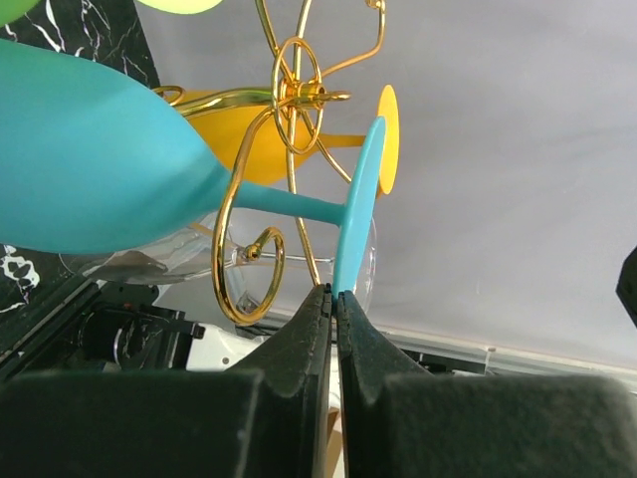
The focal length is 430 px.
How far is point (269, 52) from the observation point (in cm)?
53.0

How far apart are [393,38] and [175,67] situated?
28.7 centimetres

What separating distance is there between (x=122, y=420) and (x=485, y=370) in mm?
728

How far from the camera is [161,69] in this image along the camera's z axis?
1.867ft

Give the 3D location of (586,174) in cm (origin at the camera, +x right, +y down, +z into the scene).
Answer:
(32.1, -7.7, 49.7)

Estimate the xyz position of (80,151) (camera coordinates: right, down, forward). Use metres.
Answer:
(-0.082, -0.030, 0.151)

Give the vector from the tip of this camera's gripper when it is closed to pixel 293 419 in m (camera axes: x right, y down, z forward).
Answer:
(-0.008, 0.000, -0.104)

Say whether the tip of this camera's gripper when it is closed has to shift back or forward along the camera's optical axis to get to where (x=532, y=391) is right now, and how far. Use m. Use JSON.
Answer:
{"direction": "back", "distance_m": 0.117}

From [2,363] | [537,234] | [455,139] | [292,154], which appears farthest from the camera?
[537,234]

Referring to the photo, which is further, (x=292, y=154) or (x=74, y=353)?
(x=74, y=353)

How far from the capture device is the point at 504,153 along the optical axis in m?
0.514

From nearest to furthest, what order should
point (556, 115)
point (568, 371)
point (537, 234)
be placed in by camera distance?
point (556, 115)
point (537, 234)
point (568, 371)

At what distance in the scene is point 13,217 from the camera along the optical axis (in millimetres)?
157

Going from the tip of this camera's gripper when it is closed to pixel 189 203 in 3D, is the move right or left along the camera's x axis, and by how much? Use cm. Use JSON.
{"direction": "left", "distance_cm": 5.4}

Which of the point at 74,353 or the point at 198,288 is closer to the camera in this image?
the point at 74,353

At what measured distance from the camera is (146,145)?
15.7 centimetres

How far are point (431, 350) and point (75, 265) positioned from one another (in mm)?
530

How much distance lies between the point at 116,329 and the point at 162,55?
34.5 cm

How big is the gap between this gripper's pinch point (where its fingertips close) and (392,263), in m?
0.535

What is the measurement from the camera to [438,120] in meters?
0.518

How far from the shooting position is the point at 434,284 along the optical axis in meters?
0.671

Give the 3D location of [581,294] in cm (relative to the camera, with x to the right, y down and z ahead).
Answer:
(37.7, 7.9, 59.3)

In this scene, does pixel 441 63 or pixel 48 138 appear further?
pixel 441 63

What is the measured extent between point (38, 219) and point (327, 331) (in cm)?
11.7

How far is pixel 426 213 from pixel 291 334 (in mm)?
530

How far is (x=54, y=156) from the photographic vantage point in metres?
0.150

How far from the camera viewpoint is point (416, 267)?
0.662 meters
